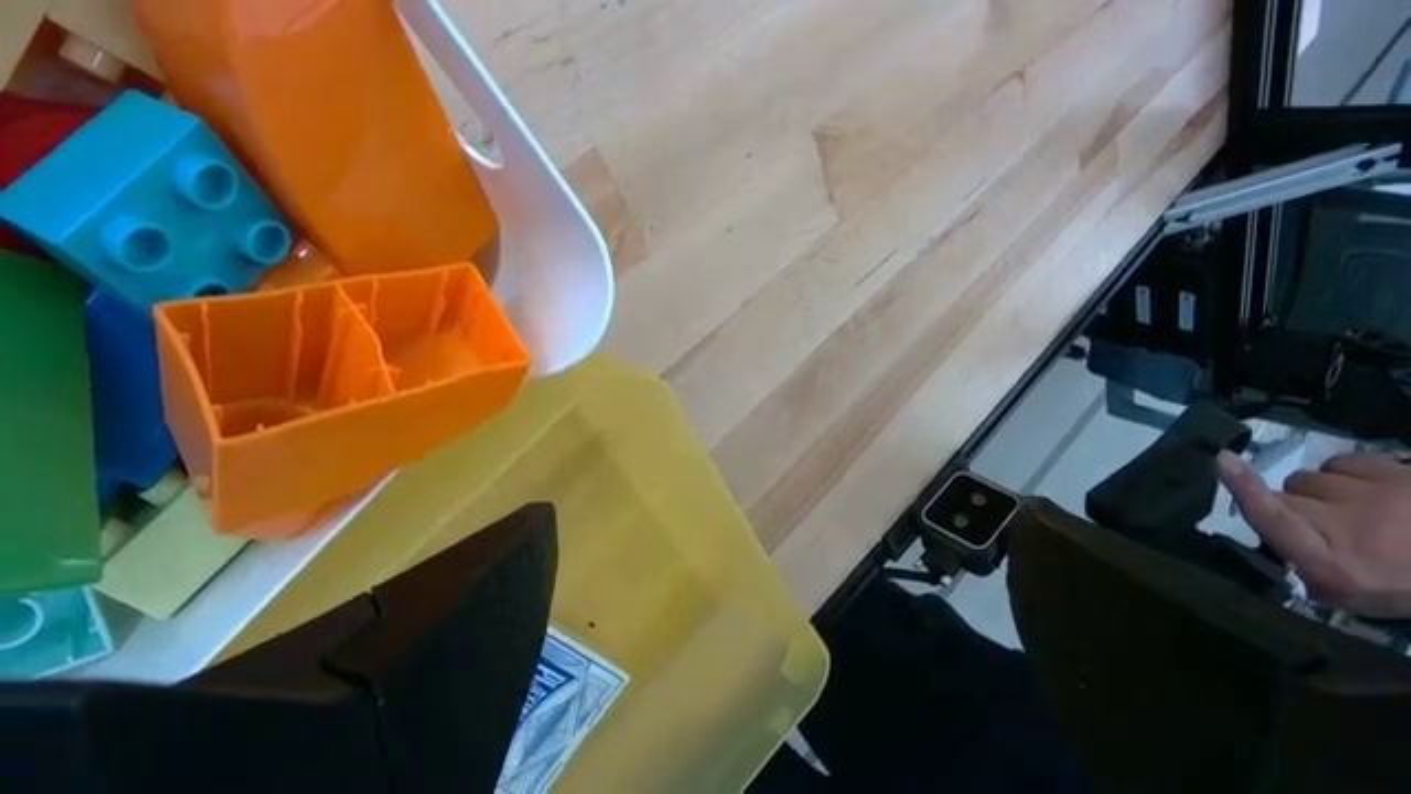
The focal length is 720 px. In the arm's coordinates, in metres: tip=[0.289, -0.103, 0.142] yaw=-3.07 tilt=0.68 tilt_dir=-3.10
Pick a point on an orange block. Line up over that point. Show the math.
Orange block: pixel (331, 376)
Spot straight below the gripper: (534, 384)
Error right in the image ≈ -0.040 m
Error up in the image ≈ 0.007 m
Image right, in the arm's axes = (cos(yaw), sin(yaw)) = (cos(-3.07), sin(-3.07)) = (-0.997, -0.072)
Image up, in the arm's axes = (-sin(yaw), cos(yaw)) = (0.072, -0.997)
Move = error right * image right + error up * image up = -0.040 * (-0.997, -0.072) + 0.007 * (0.072, -0.997) = (0.040, -0.004) m
Target = tip + move = (0.289, -0.103) + (0.040, -0.004) = (0.329, -0.107) m
Distance to move = sqrt(0.040^2 + (-0.004)^2) = 0.040 m
Lined up before moving (within 0.02 m)? 0.040 >= 0.02, so no
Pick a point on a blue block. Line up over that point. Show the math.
Blue block: pixel (139, 206)
Spot straight below the gripper: (534, 384)
Error right in the image ≈ -0.066 m
Error up in the image ≈ 0.045 m
Image right, in the arm's axes = (cos(yaw), sin(yaw)) = (cos(-3.07), sin(-3.07)) = (-0.997, -0.072)
Image up, in the arm's axes = (-sin(yaw), cos(yaw)) = (0.072, -0.997)
Move = error right * image right + error up * image up = -0.066 * (-0.997, -0.072) + 0.045 * (0.072, -0.997) = (0.069, -0.040) m
Target = tip + move = (0.289, -0.103) + (0.069, -0.040) = (0.358, -0.143) m
Distance to move = sqrt(0.069^2 + (-0.040)^2) = 0.080 m
Lined up before moving (within 0.02 m)? 0.080 >= 0.02, so no
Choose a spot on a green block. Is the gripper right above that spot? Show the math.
Green block: pixel (51, 559)
Spot straight below the gripper: (534, 384)
Error right in the image ≈ -0.092 m
Error up in the image ≈ -0.014 m
Image right, in the arm's axes = (cos(yaw), sin(yaw)) = (cos(-3.07), sin(-3.07)) = (-0.997, -0.072)
Image up, in the arm's axes = (-sin(yaw), cos(yaw)) = (0.072, -0.997)
Move = error right * image right + error up * image up = -0.092 * (-0.997, -0.072) + (-0.014) * (0.072, -0.997) = (0.091, 0.021) m
Target = tip + move = (0.289, -0.103) + (0.091, 0.021) = (0.380, -0.082) m
Distance to move = sqrt(0.091^2 + 0.021^2) = 0.093 m
Lined up (within 0.02 m)? 0.093 >= 0.02, so no
